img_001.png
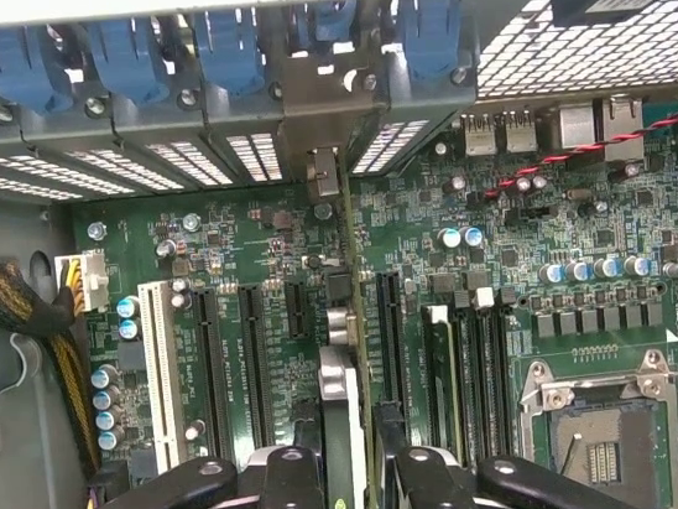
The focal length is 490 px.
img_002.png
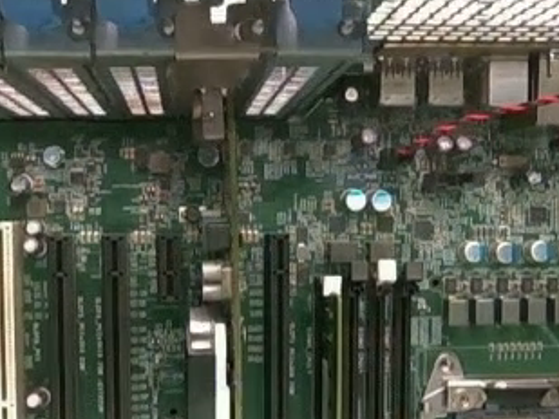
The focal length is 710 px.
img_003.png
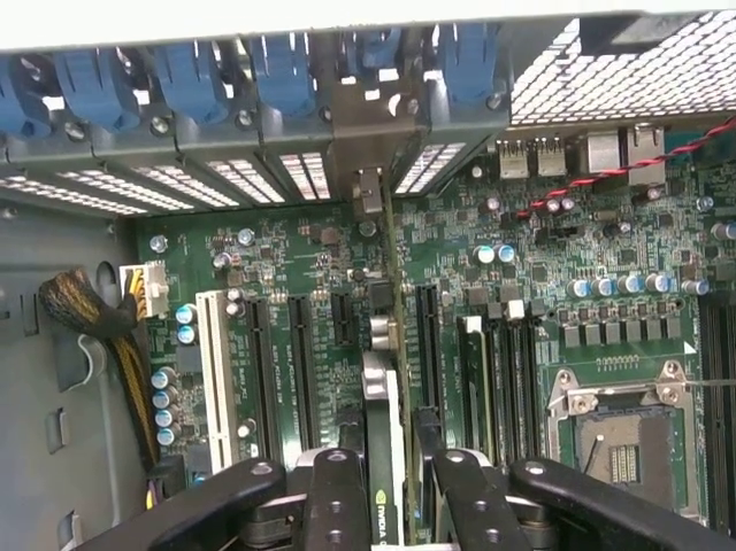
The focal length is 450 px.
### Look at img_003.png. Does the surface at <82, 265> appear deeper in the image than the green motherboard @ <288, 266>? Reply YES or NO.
NO.

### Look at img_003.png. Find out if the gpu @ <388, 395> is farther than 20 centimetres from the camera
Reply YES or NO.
NO.

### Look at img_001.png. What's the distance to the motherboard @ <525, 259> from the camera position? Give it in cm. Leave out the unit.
22.6

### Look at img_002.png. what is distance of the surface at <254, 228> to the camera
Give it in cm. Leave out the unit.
27.5

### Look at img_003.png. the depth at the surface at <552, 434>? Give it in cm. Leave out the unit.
22.6

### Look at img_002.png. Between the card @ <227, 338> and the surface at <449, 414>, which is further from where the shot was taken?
surface at <449, 414>

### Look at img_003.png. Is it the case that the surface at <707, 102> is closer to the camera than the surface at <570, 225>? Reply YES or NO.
YES.

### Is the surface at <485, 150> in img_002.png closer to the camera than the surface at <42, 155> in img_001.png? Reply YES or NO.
NO.

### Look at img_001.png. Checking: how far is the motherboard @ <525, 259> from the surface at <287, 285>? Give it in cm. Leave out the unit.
11.0

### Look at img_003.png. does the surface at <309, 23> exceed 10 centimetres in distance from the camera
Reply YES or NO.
NO.

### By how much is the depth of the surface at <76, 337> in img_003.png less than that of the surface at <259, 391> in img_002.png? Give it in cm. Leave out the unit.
10.1

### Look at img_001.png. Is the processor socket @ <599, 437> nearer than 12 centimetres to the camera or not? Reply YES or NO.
NO.

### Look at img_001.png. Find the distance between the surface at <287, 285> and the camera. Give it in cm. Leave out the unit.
21.3

